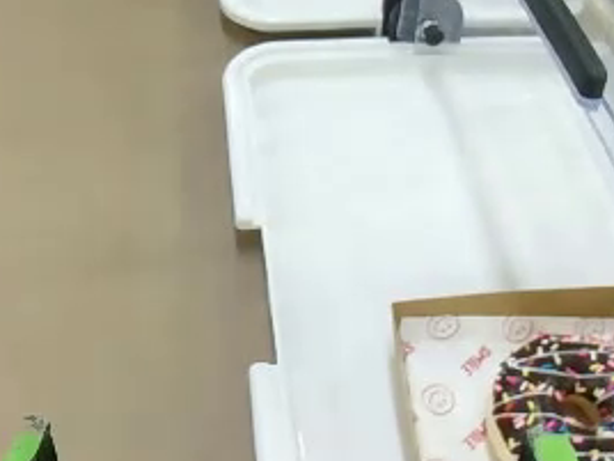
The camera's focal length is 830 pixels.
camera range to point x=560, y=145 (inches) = 22.6
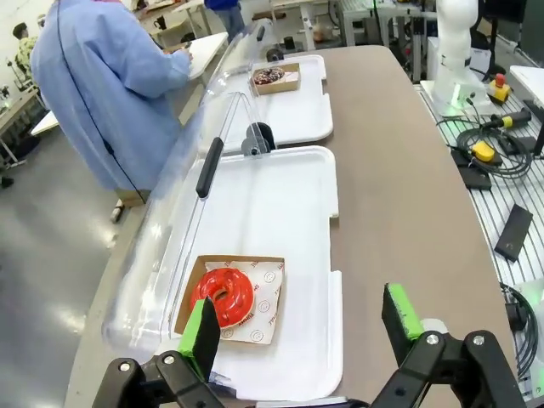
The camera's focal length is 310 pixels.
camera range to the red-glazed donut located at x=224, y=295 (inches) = 16.6
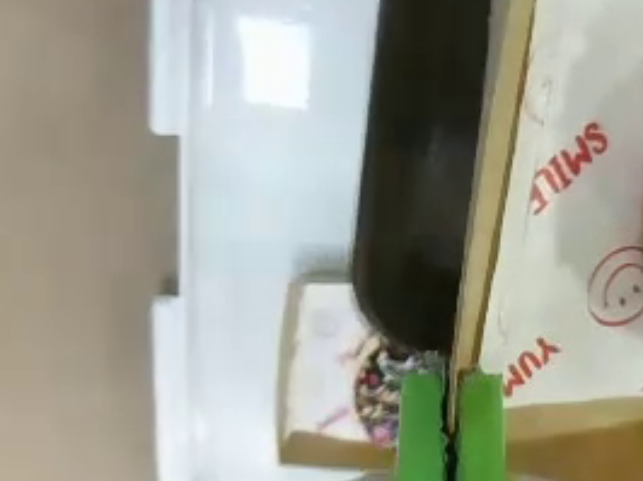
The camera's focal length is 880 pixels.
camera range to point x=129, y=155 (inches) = 19.2
